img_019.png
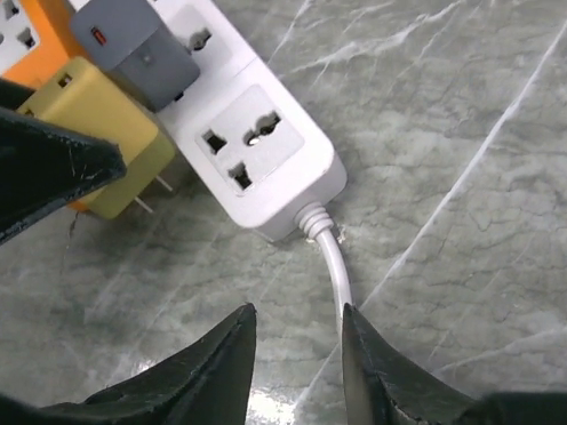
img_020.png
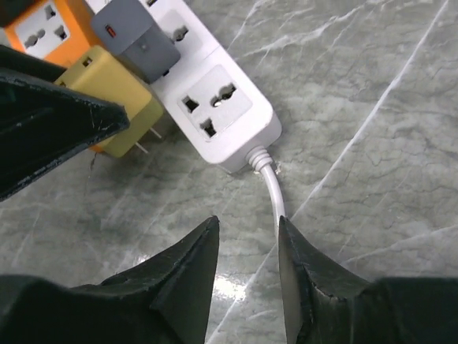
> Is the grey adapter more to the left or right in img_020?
left
